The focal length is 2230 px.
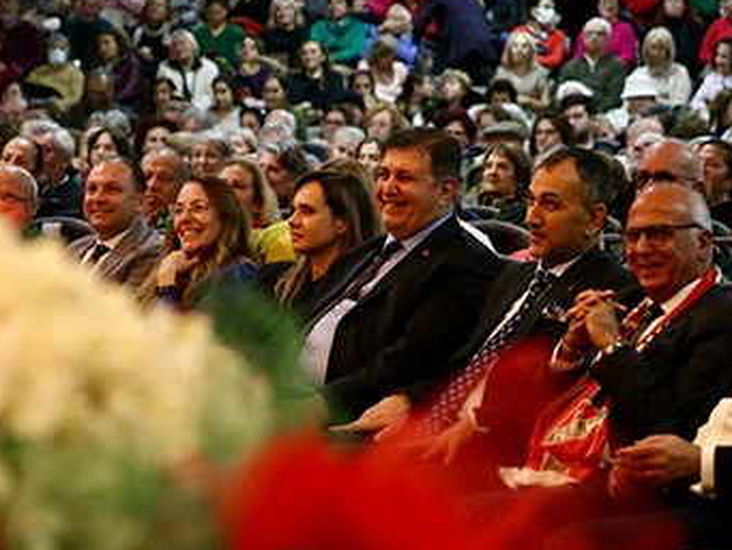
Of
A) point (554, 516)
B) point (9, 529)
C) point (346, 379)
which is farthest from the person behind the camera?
point (346, 379)

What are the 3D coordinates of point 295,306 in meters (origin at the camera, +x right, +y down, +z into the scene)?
(-0.20, 0.09, 6.28)

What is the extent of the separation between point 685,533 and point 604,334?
63 cm

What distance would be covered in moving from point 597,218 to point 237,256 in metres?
1.71

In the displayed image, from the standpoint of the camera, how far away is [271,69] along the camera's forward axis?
16.0 metres

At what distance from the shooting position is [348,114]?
14.3 m

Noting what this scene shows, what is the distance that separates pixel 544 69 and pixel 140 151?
165 inches

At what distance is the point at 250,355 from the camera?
57.6 inches

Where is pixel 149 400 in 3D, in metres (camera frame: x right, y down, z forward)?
(-0.12, 0.07, 1.27)

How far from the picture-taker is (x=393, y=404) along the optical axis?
5.58 meters

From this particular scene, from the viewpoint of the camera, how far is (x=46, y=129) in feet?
35.9

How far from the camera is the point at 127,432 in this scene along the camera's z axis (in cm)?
124

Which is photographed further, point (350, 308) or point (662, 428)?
point (350, 308)

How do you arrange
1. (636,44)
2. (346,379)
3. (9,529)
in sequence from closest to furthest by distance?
(9,529) → (346,379) → (636,44)

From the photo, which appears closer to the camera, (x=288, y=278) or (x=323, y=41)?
(x=288, y=278)

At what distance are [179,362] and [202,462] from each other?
76 millimetres

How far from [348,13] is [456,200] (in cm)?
1099

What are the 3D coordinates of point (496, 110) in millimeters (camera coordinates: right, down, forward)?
(720, -903, 12264)

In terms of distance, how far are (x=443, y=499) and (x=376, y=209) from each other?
17.4ft

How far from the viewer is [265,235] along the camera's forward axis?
7.77m

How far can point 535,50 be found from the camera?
50.9 feet

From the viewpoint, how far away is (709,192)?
27.4ft

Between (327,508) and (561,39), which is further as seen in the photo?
(561,39)
